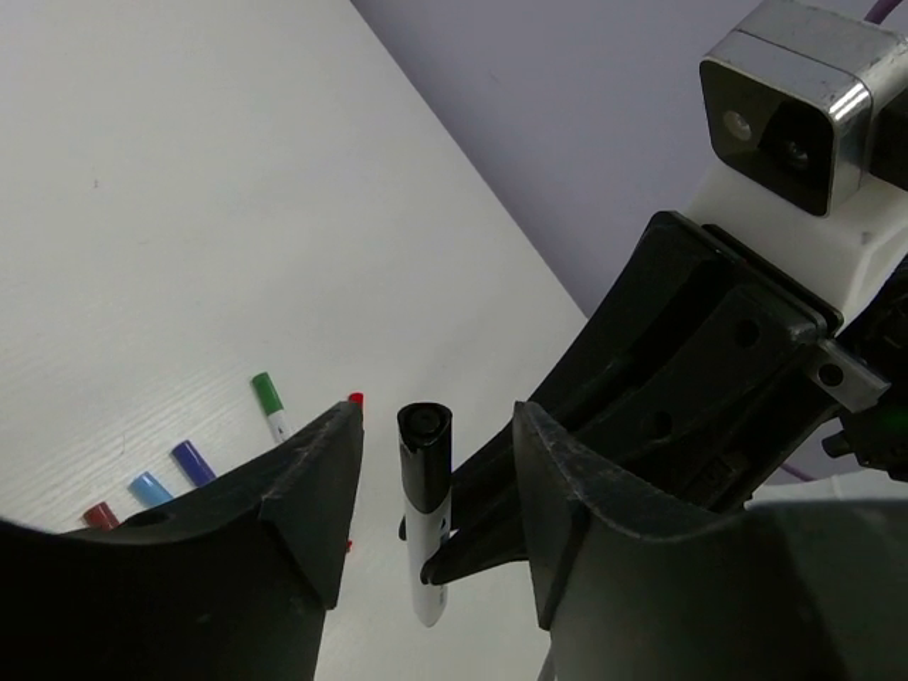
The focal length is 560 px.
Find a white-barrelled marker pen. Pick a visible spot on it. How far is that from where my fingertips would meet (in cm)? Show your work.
Where the fingertips would meet: at (436, 409), depth ≈ 14.9 cm
White-barrelled marker pen: at (423, 422), depth ≈ 12.4 cm
Forward = object depth - fingertip depth = 12.4 - 14.9 = -2.5 cm
Right of the fingertips ≈ -0.2 cm
Down from the fingertips ≈ 0.0 cm
Straight-line distance = sqrt(forward^2 + right^2 + down^2) = sqrt((-2.5)^2 + (-0.2)^2 + 0.0^2) = 2.5 cm
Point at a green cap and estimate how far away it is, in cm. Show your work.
Pixel: (270, 400)
Opposite edges: (258, 374), (275, 412)
Size in the image = sqrt((275 - 258)^2 + (412 - 374)^2) = 42 px
Physical size ≈ 2.9 cm
Distance from the camera = focal length * physical size / size in the image = 560 * 2.9 / 42 = 38.7 cm
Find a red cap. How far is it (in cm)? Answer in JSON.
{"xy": [100, 517], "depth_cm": 29.4}
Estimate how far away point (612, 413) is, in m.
0.16
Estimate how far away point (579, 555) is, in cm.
7.1
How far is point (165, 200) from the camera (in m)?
0.41
